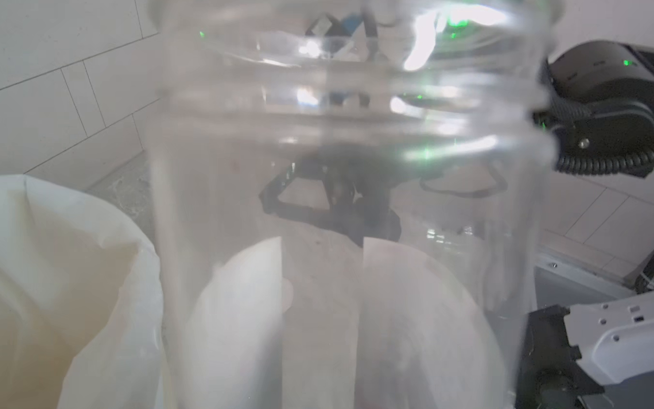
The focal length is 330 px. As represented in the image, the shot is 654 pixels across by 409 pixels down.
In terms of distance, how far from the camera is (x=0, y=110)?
449 millimetres

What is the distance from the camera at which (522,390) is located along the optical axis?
1.390 feet

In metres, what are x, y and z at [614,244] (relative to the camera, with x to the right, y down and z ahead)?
(0.551, 0.071, 0.614)

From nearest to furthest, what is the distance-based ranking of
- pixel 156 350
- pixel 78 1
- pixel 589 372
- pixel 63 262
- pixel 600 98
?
1. pixel 156 350
2. pixel 600 98
3. pixel 63 262
4. pixel 589 372
5. pixel 78 1

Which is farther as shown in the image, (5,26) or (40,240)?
(5,26)

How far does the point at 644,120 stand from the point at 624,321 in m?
0.24

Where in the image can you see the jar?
(352,182)

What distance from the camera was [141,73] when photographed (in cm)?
62.9

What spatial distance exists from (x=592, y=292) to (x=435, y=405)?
2.377 ft

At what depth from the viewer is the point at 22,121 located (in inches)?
18.83

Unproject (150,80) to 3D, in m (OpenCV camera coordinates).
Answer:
(-0.356, -0.236, 0.653)

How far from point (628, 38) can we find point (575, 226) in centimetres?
32.7

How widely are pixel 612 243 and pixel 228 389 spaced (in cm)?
75.6

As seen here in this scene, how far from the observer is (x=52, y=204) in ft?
0.66

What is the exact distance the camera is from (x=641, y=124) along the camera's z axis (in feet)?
0.61

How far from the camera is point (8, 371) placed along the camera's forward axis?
0.880ft

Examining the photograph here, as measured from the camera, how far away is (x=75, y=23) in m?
0.49

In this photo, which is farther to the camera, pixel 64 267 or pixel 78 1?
pixel 78 1
